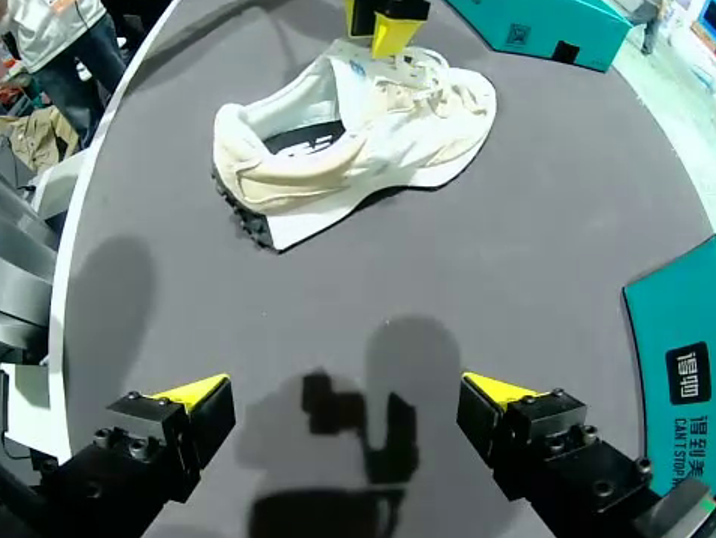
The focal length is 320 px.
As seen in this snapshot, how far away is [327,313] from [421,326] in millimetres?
74

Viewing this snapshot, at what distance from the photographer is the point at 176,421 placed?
0.211ft

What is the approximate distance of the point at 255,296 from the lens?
254 millimetres

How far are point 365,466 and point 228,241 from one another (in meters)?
0.224

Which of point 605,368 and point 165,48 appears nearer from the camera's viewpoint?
point 605,368

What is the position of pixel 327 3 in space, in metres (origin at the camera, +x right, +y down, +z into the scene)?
(-0.051, -0.499, 0.444)

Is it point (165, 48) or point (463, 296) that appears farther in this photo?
point (165, 48)

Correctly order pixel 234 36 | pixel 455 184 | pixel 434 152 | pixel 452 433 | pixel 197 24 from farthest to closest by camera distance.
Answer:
pixel 197 24 > pixel 234 36 > pixel 455 184 > pixel 434 152 > pixel 452 433

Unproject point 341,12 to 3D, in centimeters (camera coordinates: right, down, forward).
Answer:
(-2.4, -45.0, 42.7)

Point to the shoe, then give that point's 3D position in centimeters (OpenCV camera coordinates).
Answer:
(354,137), at (-0.2, -9.4, 21.4)

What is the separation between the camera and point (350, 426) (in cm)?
21.9

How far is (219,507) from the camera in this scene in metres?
0.190

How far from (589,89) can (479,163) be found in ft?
1.125

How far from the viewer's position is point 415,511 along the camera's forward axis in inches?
7.60

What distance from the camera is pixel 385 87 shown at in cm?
21.3

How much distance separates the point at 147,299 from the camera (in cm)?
25.2

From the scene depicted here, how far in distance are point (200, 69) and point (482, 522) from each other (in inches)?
25.52

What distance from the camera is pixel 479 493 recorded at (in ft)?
0.644
